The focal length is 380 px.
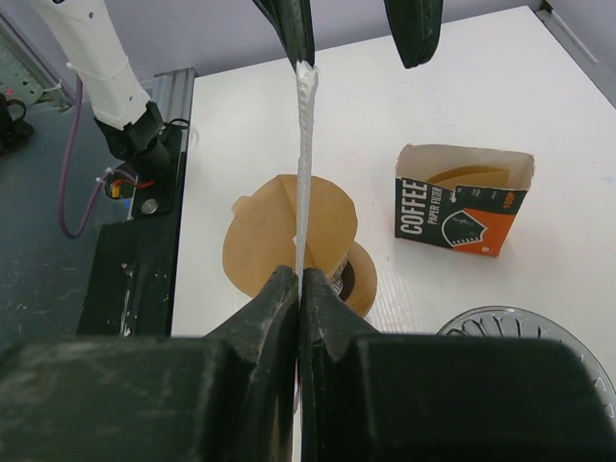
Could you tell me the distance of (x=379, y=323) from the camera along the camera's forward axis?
18.21 inches

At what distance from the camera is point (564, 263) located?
46.4 centimetres

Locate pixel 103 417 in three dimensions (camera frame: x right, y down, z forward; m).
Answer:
(-0.016, 0.015, 0.029)

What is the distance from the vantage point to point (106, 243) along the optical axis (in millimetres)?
600

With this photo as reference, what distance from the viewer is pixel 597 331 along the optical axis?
1.365 ft

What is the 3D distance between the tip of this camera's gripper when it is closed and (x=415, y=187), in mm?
304

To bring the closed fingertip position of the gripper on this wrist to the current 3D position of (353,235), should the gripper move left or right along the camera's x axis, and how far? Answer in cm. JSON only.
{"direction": "right", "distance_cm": 3.6}

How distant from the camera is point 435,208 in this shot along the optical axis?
44.0cm

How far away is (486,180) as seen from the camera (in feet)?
1.380

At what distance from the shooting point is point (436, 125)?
620 mm

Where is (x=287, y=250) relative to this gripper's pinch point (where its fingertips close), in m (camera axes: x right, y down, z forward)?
(-0.013, 0.001, 0.171)

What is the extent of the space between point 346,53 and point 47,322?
0.709 metres

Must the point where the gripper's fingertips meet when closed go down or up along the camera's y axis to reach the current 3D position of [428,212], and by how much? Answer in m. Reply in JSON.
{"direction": "up", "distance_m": 0.037}

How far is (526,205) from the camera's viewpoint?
1.689 feet

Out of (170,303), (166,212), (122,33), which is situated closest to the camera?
(170,303)

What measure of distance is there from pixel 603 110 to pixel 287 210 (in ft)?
1.868

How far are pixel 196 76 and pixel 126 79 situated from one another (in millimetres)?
367

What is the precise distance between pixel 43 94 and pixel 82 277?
19.55 inches

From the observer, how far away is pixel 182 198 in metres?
0.632

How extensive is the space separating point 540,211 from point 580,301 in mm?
130

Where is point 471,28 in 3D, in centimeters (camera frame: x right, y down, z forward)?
(32.9, -39.7, 74.3)

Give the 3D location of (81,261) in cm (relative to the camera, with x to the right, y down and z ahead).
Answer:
(-35.5, 5.3, 59.2)

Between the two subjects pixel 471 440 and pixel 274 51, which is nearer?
pixel 471 440

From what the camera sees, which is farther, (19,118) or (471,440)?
(19,118)

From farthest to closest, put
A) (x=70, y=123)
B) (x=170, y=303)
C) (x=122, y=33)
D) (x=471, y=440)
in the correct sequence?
(x=70, y=123), (x=122, y=33), (x=170, y=303), (x=471, y=440)

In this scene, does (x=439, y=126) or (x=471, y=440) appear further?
(x=439, y=126)

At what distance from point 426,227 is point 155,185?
44.9 cm
